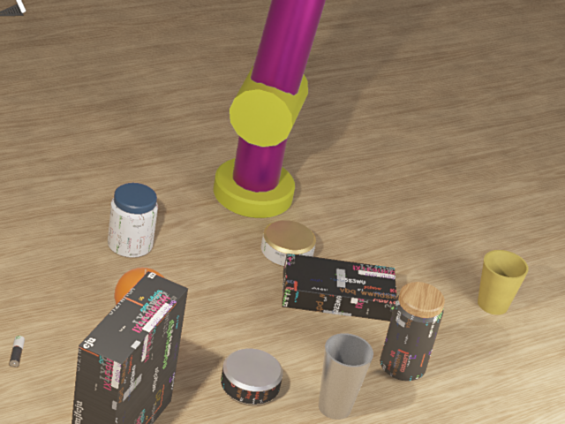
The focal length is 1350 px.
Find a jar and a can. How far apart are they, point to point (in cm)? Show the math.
Jar: at (132, 220), depth ≈ 203.8 cm
Can: at (252, 376), depth ≈ 186.8 cm
Offset in the image plane ≈ 28.4 cm
Depth offset = 203.8 − 186.8 = 17.0 cm
Straight-line distance = √(offset in the image plane² + depth offset²) = √(28.4² + 17.0²) = 33.1 cm
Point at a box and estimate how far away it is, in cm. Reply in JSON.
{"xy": [131, 356], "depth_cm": 162.7}
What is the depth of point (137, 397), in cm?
170.6
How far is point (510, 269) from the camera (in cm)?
212.4
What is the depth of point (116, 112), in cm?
240.6
